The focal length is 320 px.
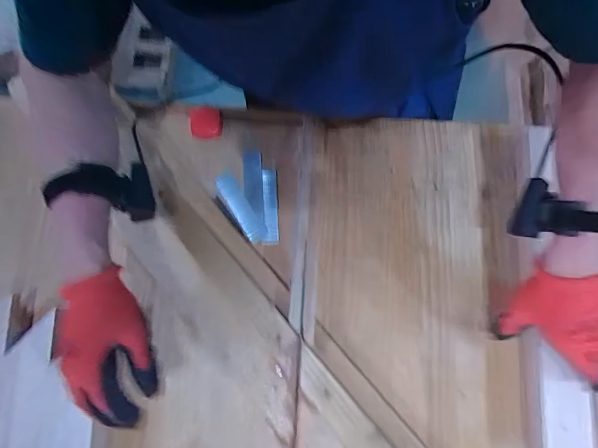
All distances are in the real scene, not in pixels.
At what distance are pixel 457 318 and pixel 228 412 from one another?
350 mm

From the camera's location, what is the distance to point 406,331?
46.9cm

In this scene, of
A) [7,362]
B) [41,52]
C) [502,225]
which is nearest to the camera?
[41,52]

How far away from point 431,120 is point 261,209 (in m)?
0.324

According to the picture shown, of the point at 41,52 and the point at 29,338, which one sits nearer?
the point at 41,52

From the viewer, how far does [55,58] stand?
307mm

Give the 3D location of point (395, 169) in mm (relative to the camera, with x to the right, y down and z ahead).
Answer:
(155, -88, 519)

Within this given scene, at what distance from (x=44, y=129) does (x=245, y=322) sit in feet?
1.102

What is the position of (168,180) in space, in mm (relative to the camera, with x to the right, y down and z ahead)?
(-196, -66, 486)

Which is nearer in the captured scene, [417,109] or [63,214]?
[63,214]

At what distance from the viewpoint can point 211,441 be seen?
1.410ft

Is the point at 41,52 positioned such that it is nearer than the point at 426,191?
Yes

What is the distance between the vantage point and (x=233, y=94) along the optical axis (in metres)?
0.570

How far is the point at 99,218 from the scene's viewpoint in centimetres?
35.2

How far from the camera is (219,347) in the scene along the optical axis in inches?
17.75

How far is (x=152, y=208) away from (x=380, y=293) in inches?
13.12

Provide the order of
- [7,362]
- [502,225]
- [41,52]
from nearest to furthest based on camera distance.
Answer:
[41,52] < [7,362] < [502,225]

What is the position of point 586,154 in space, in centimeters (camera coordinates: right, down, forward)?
(27.7, -6.7, 31.1)

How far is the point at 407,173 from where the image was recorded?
518 mm

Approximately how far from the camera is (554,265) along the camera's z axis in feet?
1.120

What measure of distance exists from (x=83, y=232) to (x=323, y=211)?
0.311 metres

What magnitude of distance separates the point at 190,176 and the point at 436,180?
388mm

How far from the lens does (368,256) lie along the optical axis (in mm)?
488
